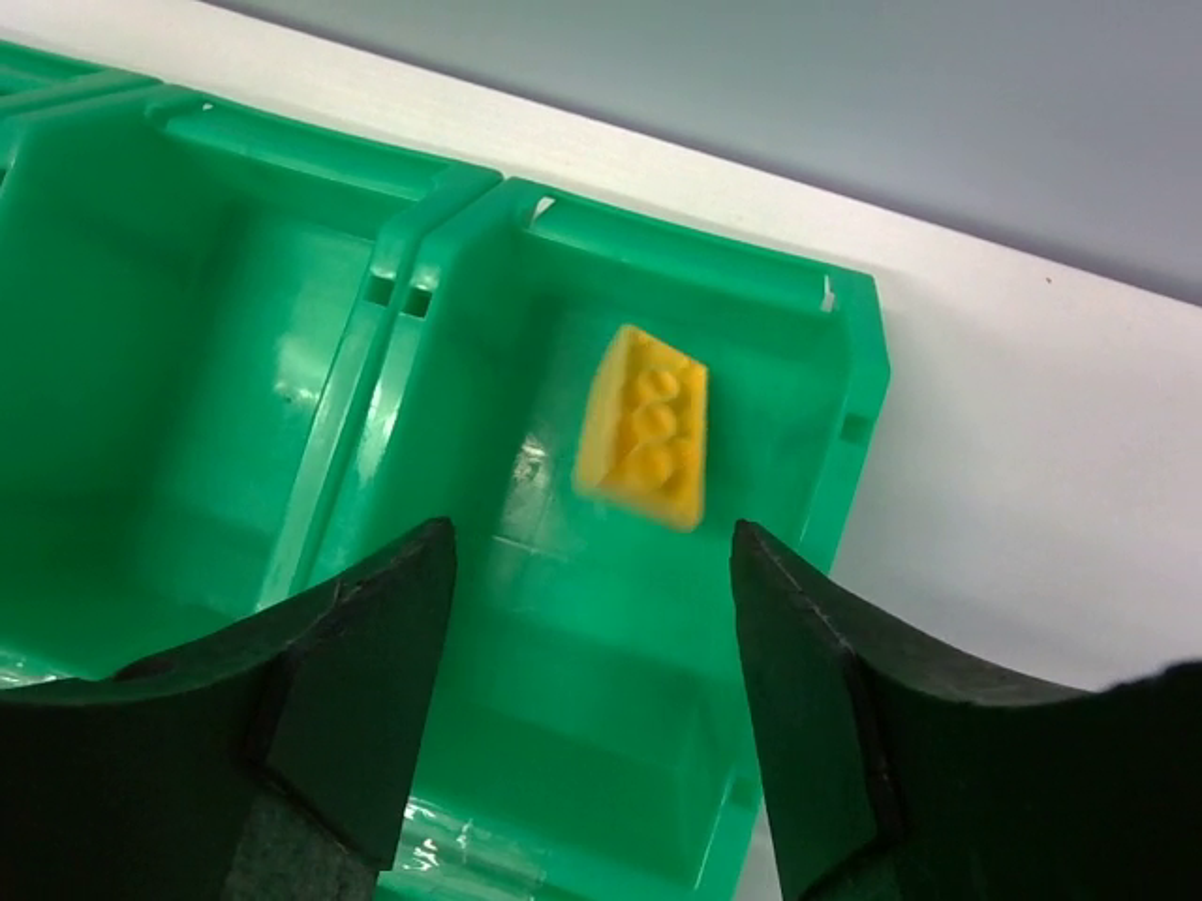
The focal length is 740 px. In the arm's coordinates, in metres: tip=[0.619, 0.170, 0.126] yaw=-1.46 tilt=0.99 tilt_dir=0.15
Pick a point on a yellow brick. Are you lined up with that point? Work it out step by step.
Yellow brick: pixel (641, 460)
Going straight down, the gripper lands at: (622, 536)
Gap right in the image ≈ 0.008 m
Gap up in the image ≈ 0.023 m
Image right, in the arm's axes = (cos(yaw), sin(yaw)) = (cos(-1.46), sin(-1.46)) = (0.111, -0.994)
Image up, in the arm's axes = (-sin(yaw), cos(yaw)) = (0.994, 0.111)
Move = gap right × image right + gap up × image up = 0.008 × (0.111, -0.994) + 0.023 × (0.994, 0.111) = (0.024, -0.005) m
Goal = tip + move = (0.619, 0.170) + (0.024, -0.005) = (0.643, 0.165) m
Length of the move = √(0.024² + (-0.005)²) = 0.025 m
Lined up (within 0.02 m)? 0.025 ≥ 0.02, so no
